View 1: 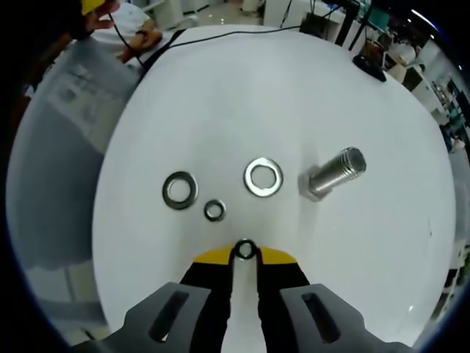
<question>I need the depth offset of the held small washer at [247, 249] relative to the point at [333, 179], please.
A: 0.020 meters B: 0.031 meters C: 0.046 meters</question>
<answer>B</answer>
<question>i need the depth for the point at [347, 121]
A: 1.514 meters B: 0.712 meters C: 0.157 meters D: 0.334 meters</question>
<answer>C</answer>
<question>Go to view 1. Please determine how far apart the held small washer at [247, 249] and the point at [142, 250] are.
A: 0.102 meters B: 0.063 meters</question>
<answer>A</answer>
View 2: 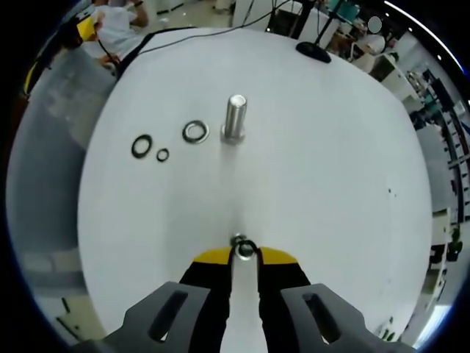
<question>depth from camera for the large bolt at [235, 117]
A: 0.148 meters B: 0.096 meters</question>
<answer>A</answer>
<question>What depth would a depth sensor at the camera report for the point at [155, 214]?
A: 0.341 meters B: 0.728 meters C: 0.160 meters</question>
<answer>C</answer>
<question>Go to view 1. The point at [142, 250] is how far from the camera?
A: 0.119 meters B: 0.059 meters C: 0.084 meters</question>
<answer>A</answer>
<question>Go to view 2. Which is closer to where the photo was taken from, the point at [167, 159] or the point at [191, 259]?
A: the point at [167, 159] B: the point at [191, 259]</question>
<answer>B</answer>
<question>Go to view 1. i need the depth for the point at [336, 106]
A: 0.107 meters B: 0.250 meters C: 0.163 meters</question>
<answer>C</answer>
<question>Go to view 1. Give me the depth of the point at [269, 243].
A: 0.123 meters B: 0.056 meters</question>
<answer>A</answer>
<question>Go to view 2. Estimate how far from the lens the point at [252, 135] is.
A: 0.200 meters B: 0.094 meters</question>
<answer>A</answer>
